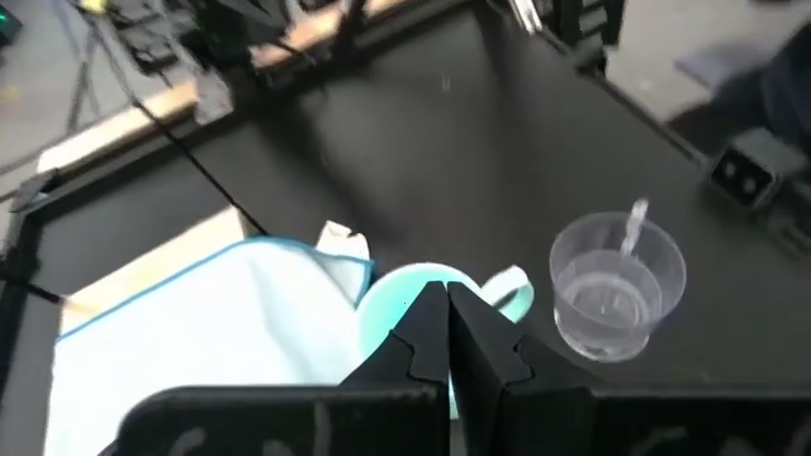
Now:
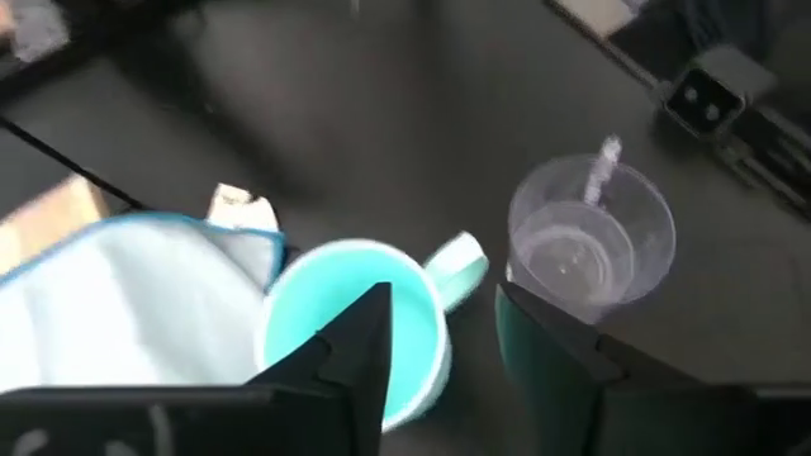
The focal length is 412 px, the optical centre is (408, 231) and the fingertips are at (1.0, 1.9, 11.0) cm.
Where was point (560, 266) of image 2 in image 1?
[602, 307]
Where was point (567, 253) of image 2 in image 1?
[608, 297]
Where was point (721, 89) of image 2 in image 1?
[754, 166]
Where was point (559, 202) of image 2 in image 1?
[600, 250]
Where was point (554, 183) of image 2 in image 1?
[587, 234]
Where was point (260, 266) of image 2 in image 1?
[352, 286]
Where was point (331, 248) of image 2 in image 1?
[409, 268]
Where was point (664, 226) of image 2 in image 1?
[679, 272]
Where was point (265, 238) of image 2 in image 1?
[358, 264]
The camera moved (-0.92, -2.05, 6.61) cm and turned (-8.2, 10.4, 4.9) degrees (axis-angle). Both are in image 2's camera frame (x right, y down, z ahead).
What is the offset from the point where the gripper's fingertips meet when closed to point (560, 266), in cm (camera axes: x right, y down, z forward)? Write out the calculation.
In image 1: (602, 307)
Lens distortion: small
Without the rotation = (602, 307) rotated by (8.2, -10.4, -4.9) degrees = (518, 232)
Parallax in x = 518 − 560 = -42 px
Pixels from centre = 518 − 408 = 110 px
Depth = (focal length × move right − pixels from centre × move ahead) ÷ parallax = (412 × (-0.92) − 110 × 6.61) ÷ (-42) = (-379.04 − 727.1) ÷ (-42) = -1106.14 ÷ (-42) = 26.3 cm
Right of the camera = (x − centre x) × depth ÷ focal length = (560 − 408) × 26.3 ÷ 412 = 9.7 cm
Down from the camera = (y − centre y) × depth ÷ focal length = (266 − 231) × 26.3 ÷ 412 = 2.2 cm
Offset = (right, down, depth) − fingertips = (9.7, 2.2, 26.3) − (1.0, 1.9, 11.0) = (8.7, 0.3, 15.3) cm
If I closed now, would that point be between the fingertips? no
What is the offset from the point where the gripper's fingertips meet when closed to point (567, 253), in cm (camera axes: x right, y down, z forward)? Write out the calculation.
In image 1: (608, 297)
Lens distortion: small
Without the rotation = (608, 297) rotated by (8.2, -10.4, -4.9) degrees = (523, 222)
Parallax in x = 523 − 567 = -44 px
Pixels from centre = 523 − 408 = 115 px
Depth = (focal length × move right − pixels from centre × move ahead) ÷ parallax = (412 × (-0.92) − 115 × 6.61) ÷ (-44) = (-379.04 − 760.15) ÷ (-44) = -1139.19 ÷ (-44) = 25.9 cm
Right of the camera = (x − centre x) × depth ÷ focal length = (567 − 408) × 25.9 ÷ 412 = 10.0 cm
Down from the camera = (y − centre y) × depth ÷ focal length = (253 − 231) × 25.9 ÷ 412 = 1.4 cm
Offset = (right, down, depth) − fingertips = (10.0, 1.4, 25.9) − (1.0, 1.9, 11.0) = (9.0, -0.5, 14.9) cm
If I closed now, would that point be between the fingertips? no
